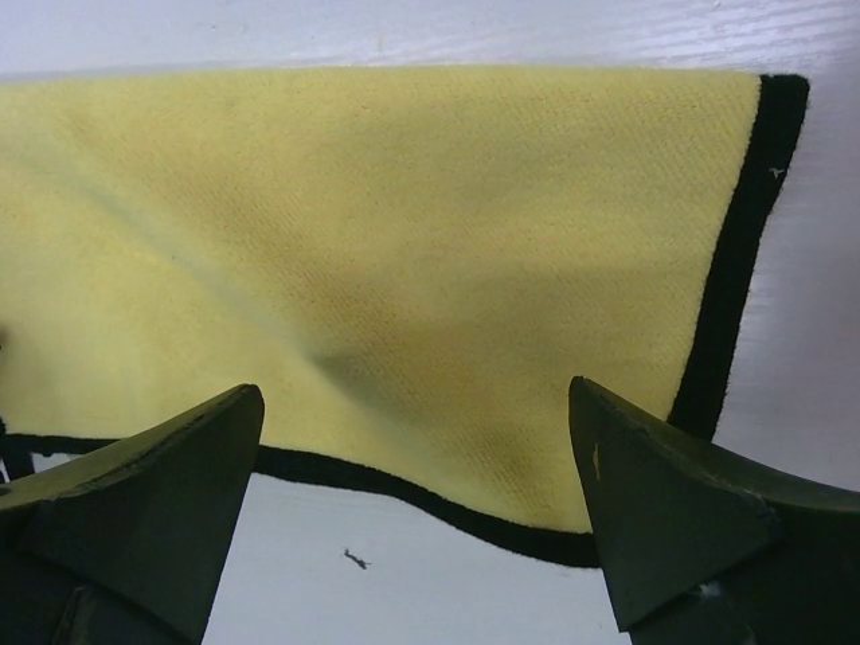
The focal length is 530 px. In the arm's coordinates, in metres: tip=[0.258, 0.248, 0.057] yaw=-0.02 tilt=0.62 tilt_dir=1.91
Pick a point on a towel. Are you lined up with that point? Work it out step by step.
Towel: pixel (405, 249)
Where the gripper would land if it went straight down: (441, 356)
Offset right in the picture ~ -0.012 m
Offset up in the picture ~ 0.037 m
Picture right, in the arm's axes = (cos(yaw), sin(yaw)) = (cos(-0.02), sin(-0.02)) = (1.000, -0.020)
Picture up, in the arm's axes = (-sin(yaw), cos(yaw)) = (0.020, 1.000)
Move = offset right * picture right + offset up * picture up = -0.012 * (1.000, -0.020) + 0.037 * (0.020, 1.000) = (-0.011, 0.037) m
Goal = tip + move = (0.258, 0.248) + (-0.011, 0.037) = (0.247, 0.285) m
Length of the move = sqrt((-0.011)**2 + 0.037**2) = 0.039 m
Lined up (within 0.02 m)? 0.039 >= 0.02, so no
